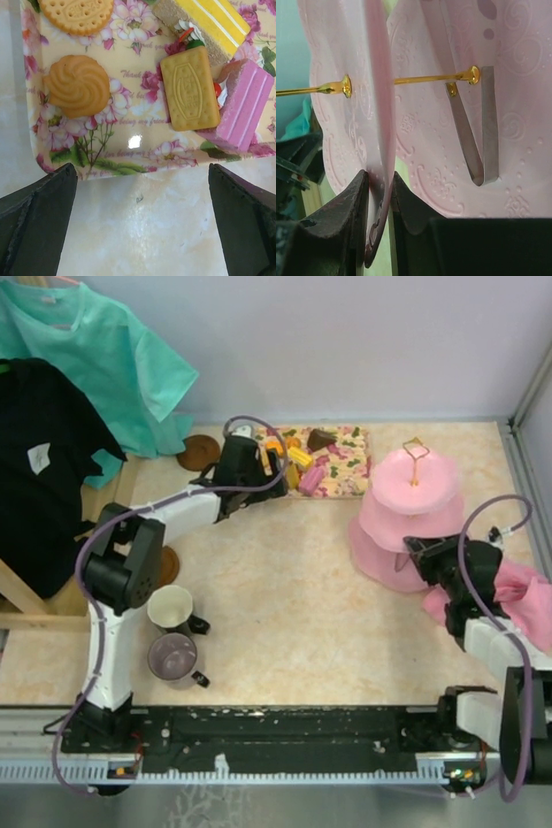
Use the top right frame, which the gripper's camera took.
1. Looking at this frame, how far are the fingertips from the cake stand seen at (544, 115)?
11.1 centimeters.
